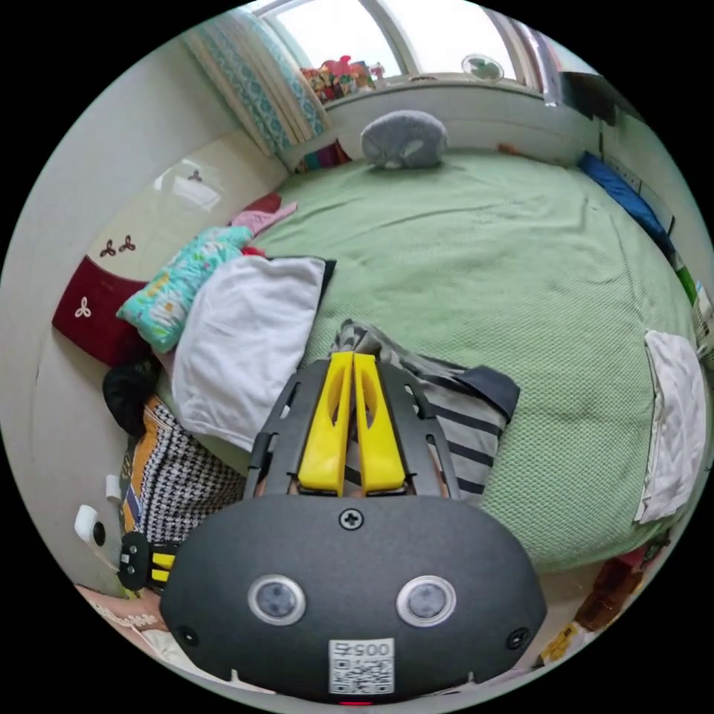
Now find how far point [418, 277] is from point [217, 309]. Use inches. 15 inches
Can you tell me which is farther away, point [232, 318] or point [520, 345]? I'd go with point [232, 318].
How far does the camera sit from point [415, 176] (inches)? 24 inches from the camera.
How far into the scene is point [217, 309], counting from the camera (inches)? 13 inches or so.
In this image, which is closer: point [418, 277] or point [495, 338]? Should be point [495, 338].
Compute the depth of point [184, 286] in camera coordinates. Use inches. Roughly 18 inches from the viewpoint.
